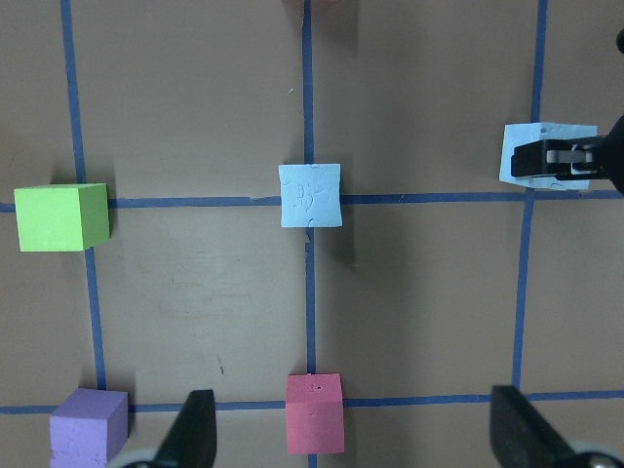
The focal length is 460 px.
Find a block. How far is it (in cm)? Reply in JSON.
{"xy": [61, 218], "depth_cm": 43.0}
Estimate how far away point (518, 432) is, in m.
0.12
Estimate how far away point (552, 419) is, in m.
0.56
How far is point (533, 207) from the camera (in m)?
0.50
